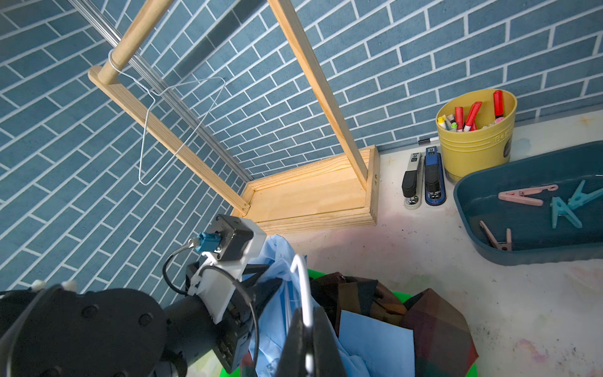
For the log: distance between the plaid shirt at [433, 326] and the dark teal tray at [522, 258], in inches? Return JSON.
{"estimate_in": 7.2}

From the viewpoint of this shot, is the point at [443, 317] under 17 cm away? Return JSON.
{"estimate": false}

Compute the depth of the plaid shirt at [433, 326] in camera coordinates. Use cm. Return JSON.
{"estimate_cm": 26.0}

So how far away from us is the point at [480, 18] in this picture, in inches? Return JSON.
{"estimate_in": 16.0}

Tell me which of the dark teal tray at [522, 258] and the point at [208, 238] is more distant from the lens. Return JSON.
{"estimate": "dark teal tray at [522, 258]"}

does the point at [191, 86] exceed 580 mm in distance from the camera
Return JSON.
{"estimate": true}

